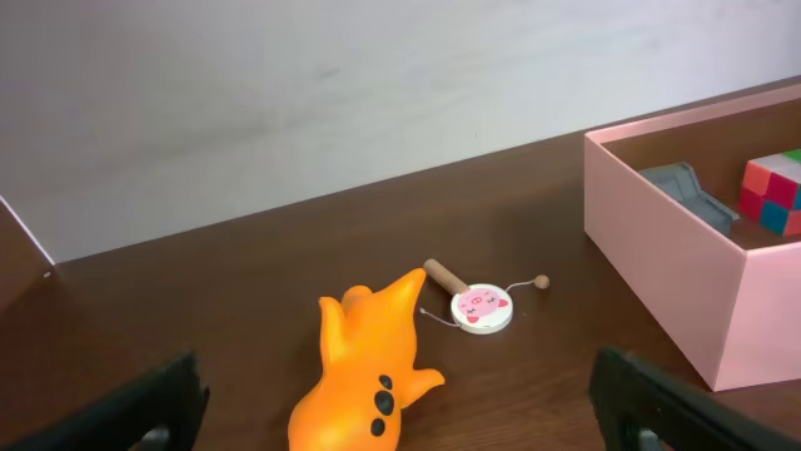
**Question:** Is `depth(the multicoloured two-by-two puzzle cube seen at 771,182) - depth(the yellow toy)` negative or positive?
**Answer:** positive

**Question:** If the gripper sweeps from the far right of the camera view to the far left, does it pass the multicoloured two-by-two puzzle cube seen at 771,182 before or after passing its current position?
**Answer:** before

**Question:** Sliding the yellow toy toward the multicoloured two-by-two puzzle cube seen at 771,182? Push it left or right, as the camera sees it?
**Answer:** right

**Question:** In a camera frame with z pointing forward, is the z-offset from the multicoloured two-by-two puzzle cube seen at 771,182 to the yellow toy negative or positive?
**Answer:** negative

